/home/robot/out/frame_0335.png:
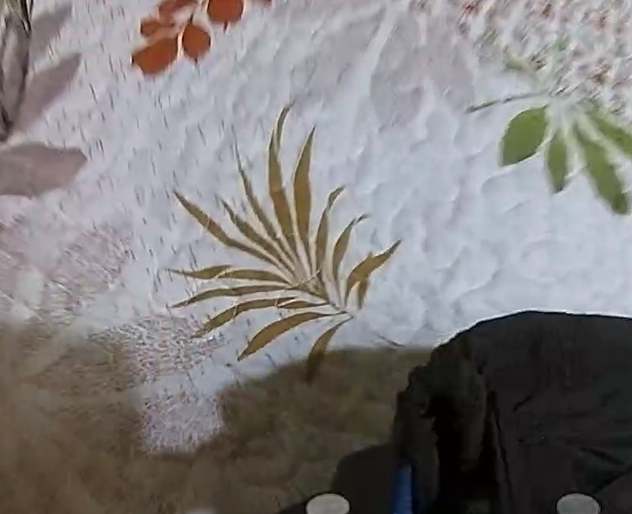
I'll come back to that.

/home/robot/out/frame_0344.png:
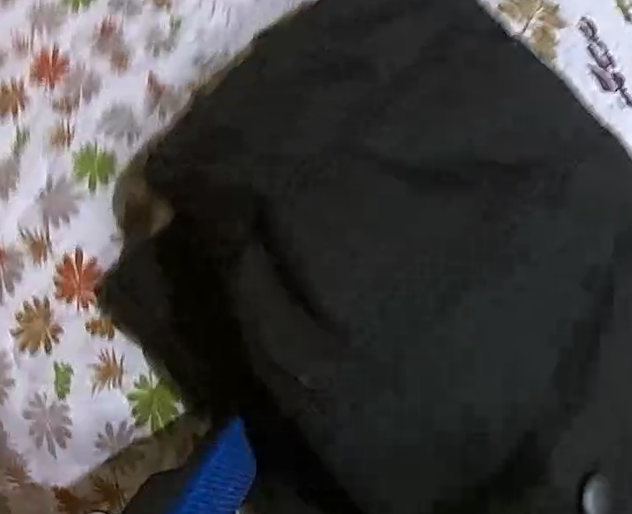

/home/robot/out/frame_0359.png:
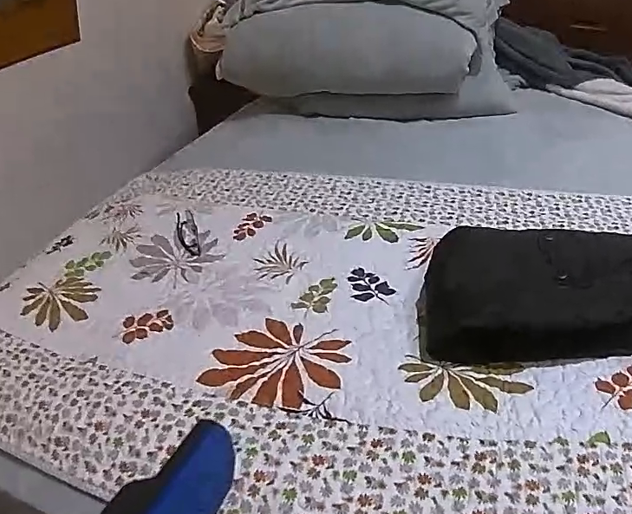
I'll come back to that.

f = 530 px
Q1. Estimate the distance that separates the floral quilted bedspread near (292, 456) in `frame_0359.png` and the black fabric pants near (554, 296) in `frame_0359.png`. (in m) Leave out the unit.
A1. 0.355

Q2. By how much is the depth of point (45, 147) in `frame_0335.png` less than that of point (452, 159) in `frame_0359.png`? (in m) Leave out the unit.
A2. 0.946

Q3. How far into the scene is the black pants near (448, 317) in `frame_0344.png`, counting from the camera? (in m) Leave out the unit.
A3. 0.116

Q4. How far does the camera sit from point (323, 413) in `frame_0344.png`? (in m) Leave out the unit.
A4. 0.100

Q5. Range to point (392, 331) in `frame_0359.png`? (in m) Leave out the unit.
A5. 0.651

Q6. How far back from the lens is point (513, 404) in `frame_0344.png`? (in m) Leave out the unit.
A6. 0.117

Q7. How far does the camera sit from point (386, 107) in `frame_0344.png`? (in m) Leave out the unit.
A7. 0.133

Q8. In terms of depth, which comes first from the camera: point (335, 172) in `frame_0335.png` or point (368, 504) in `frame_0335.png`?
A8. point (368, 504) in `frame_0335.png`

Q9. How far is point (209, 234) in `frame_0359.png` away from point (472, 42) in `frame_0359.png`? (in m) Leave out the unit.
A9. 0.841

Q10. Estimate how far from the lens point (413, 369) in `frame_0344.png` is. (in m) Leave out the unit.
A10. 0.109

